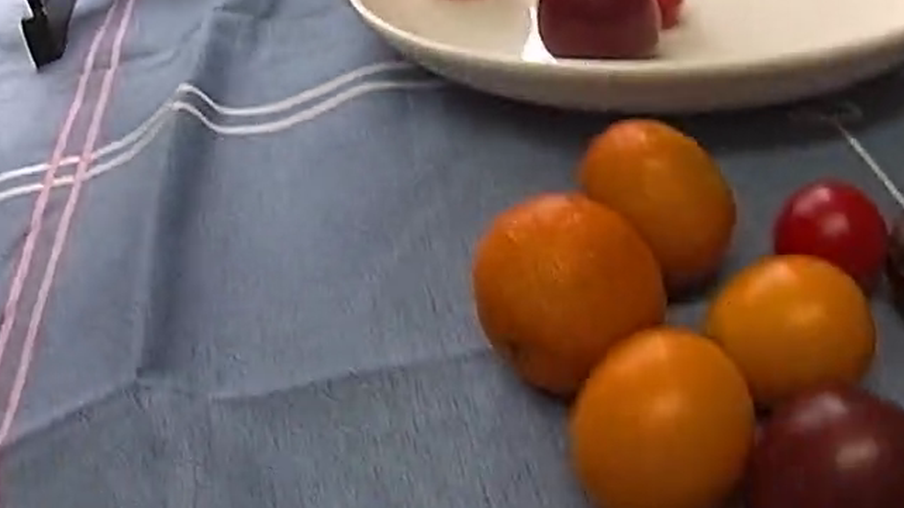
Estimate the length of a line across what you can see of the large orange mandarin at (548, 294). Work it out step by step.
Actual span ~ 4.0 cm
Opposite edges: (491, 341), (632, 226)
Span in pixels = sqrt((632 - 491)**2 + (341 - 226)**2) = 182 px
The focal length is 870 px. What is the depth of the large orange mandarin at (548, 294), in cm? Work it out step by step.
Distance = focal length * actual span / span in pixels = 870 * 4.0 / 182 = 19.1 cm
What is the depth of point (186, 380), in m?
0.218
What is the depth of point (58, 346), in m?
0.242
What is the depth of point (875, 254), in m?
0.196
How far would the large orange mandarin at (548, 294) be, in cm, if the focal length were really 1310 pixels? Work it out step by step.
Distance = focal length * actual span / span in pixels = 1310 * 4.0 / 182 = 28.8 cm
